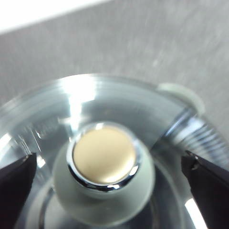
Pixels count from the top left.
The distance separating the pale green knob near (103, 172) from the fingertips is 0.9 centimeters.
